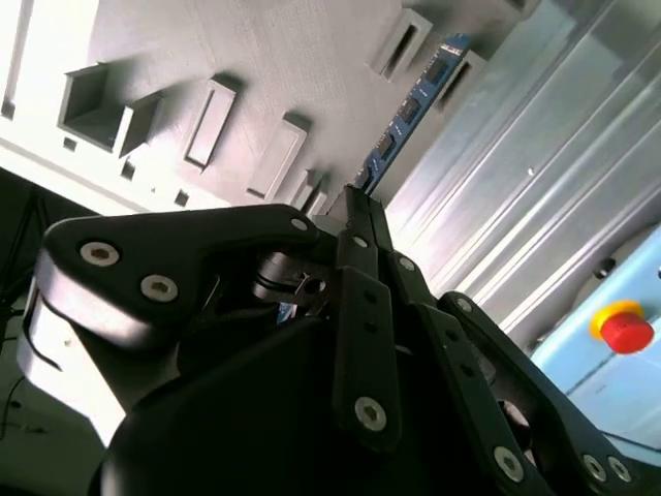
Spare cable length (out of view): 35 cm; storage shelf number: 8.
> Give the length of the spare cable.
The spare cable is 35 cm long.
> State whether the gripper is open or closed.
Closed on a thin board.
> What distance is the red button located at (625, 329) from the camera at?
10.5 in
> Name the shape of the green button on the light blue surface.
It's red, not green, and round.
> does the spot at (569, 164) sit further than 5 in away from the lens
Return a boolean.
true
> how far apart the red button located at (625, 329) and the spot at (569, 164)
4.5 in
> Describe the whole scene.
A black robot gripper with silver screws reaches over a grey metal plate fitted with several slotted holders. A narrow blue circuit board with dark chips is at the gripper's fingertips. To the right are ridged metal rails and a light blue surface with a round button on a yellow base.
